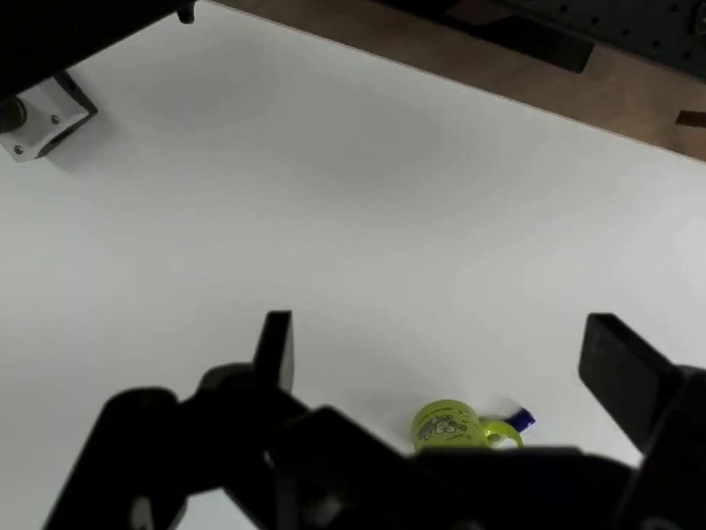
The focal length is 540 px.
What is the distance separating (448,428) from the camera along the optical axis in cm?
61.1

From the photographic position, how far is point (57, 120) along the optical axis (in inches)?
19.67

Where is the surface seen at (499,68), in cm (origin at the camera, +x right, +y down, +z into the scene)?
(33.9, -45.4, 126.2)

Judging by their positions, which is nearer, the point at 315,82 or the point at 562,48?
the point at 315,82

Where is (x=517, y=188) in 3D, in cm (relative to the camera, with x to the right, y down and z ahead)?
(17.0, -8.0, 56.5)

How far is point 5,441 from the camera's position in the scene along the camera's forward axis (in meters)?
0.69

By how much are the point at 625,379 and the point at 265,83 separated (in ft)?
1.55

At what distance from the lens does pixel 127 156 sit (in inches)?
22.05

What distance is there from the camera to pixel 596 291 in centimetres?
60.5

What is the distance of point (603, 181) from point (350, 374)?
1.149 ft

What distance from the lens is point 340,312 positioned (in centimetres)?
61.9

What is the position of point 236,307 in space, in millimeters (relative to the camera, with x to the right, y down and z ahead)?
(-135, 49, 619)

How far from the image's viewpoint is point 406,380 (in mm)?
649

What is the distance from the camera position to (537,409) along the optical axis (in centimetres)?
66.2

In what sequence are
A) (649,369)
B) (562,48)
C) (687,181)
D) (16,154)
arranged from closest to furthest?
(649,369) → (16,154) → (687,181) → (562,48)

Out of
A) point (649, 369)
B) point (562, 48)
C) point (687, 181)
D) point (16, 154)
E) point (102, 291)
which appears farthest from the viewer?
point (562, 48)

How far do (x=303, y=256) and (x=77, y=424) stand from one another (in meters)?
0.38

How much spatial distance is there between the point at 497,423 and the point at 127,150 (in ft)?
1.70

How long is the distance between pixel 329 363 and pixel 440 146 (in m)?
0.28

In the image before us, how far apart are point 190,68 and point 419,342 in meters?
0.38

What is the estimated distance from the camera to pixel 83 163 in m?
0.56

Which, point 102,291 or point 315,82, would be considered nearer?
point 315,82

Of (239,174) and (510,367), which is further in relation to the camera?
(510,367)
